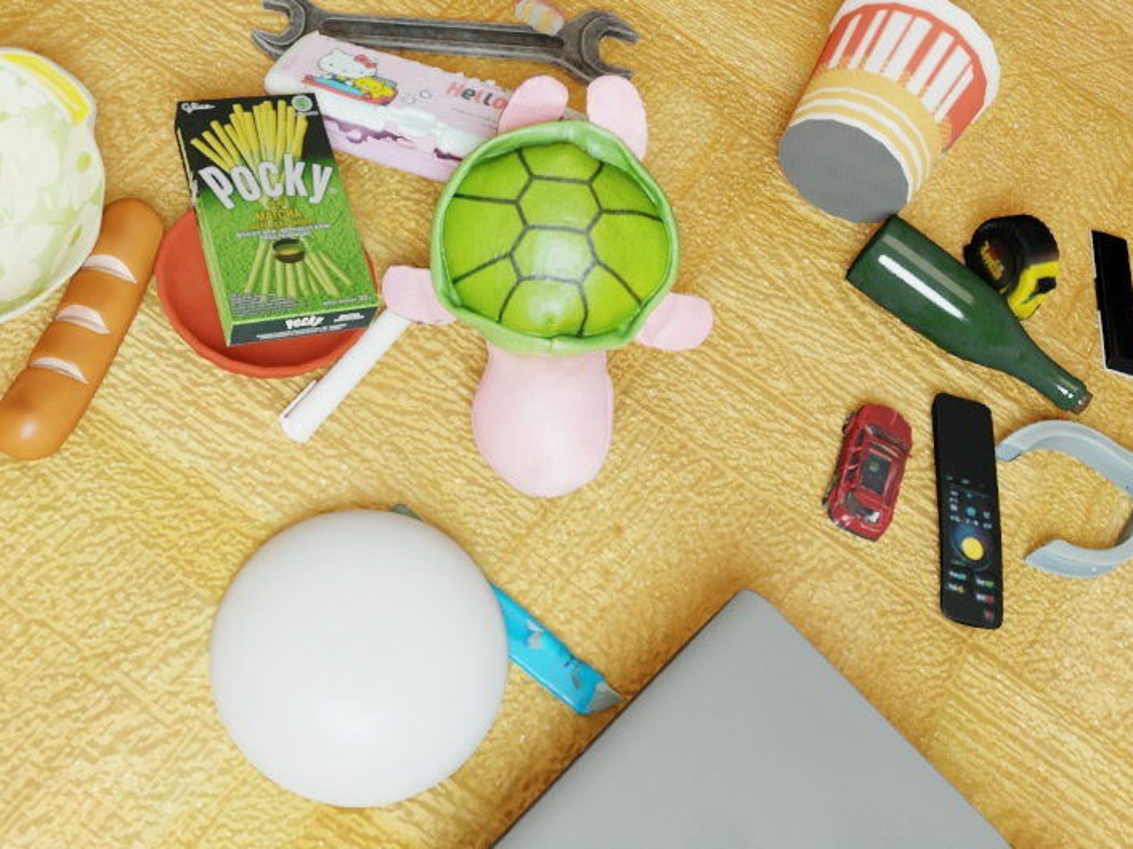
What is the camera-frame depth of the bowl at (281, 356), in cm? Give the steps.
Edges: (163, 236), (337, 358)
True span parallel to the image plane ≈ 12.0 cm
Span in the image = √((337 - 163)² + (358 - 236)²) = 213 px
Focal length ≈ 1470 px
Depth = focal length · true span / span in the image = 1470 · 12.0 / 213 = 82.8 cm
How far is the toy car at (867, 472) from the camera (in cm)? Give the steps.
Edges: (886, 406), (851, 533)
True span parallel to the image plane ≈ 8.0 cm
Span in the image = √((886 - 851)² + (533 - 406)²) = 132 px
Depth = focal length · true span / span in the image = 1470 · 8.0 / 132 = 89.1 cm
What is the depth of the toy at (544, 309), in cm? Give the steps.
Edges: (619, 78), (531, 495)
True span parallel to the image plane ≈ 23.8 cm
Span in the image = √((619 - 531)² + (495 - 78)²) = 426 px
Depth = focal length · true span / span in the image = 1470 · 23.8 / 426 = 82.1 cm
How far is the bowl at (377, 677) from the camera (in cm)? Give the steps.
Edges: (208, 658), (508, 658)
True span parallel to the image plane ≈ 14.7 cm
Span in the image = 508 - 208 = 300 px
Depth = focal length · true span / span in the image = 1470 · 14.7 / 300 = 72.0 cm
